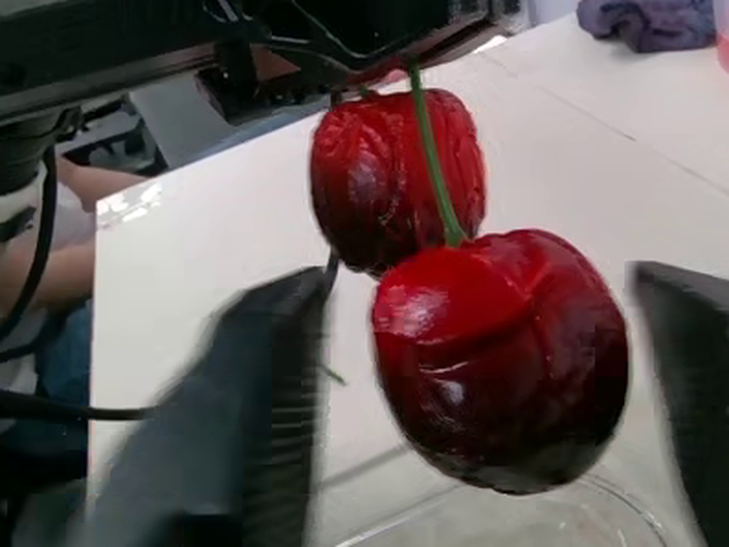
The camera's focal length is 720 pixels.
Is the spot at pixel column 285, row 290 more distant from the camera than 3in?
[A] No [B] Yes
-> B
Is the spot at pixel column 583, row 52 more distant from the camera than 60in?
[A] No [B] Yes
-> A
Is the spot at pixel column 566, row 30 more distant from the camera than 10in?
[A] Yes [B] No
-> A
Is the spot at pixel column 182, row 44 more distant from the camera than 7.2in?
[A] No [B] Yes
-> A
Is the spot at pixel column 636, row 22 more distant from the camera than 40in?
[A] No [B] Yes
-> A
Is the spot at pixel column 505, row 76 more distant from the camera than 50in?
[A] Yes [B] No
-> B
